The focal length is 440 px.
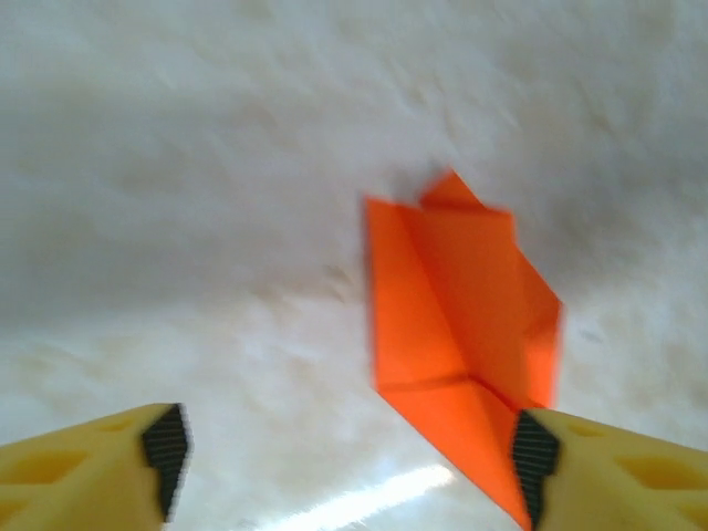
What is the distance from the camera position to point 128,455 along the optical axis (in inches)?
3.01

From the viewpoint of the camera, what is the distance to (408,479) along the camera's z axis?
22.2 cm

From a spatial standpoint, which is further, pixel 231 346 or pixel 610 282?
pixel 610 282

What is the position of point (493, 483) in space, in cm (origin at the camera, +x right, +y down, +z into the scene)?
(8.0, 11.7, 23.6)

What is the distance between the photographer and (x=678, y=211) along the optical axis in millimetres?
329

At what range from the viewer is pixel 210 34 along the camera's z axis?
0.692ft

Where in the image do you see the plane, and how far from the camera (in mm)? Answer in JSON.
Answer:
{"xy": [453, 314], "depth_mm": 233}

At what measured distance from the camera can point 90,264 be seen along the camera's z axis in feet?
0.592

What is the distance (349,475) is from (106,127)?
195mm

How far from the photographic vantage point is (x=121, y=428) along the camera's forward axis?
0.078 metres

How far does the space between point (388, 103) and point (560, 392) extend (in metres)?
0.201

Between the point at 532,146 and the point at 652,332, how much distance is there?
15.7 cm

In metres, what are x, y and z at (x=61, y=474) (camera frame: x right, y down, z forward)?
(-0.044, 0.032, 0.067)

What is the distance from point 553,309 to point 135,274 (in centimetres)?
22.6

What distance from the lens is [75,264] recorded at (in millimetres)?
179

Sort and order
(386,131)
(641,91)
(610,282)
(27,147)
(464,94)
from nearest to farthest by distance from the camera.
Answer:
(27,147) < (386,131) < (464,94) < (610,282) < (641,91)

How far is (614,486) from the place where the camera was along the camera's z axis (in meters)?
0.065

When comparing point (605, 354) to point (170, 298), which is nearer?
point (170, 298)
